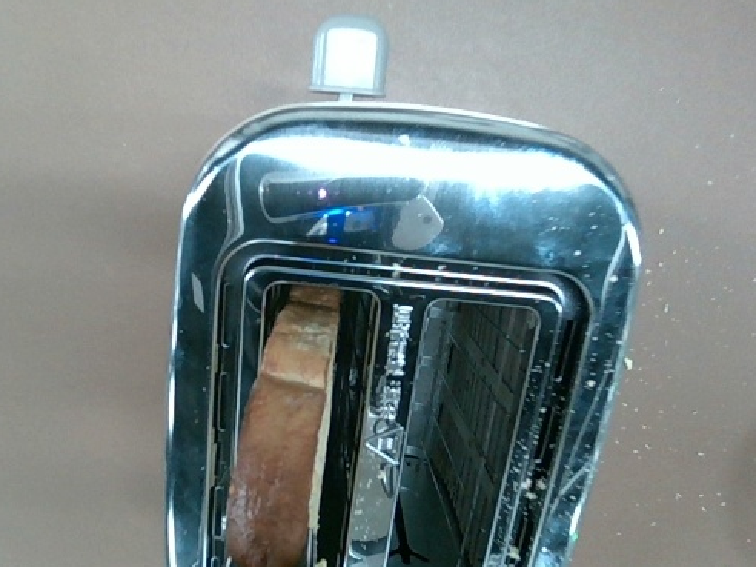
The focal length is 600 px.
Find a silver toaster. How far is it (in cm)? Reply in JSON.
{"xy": [474, 237], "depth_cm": 18.0}
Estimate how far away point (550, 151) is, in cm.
17.4
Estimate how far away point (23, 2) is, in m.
0.329
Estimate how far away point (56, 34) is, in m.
0.334
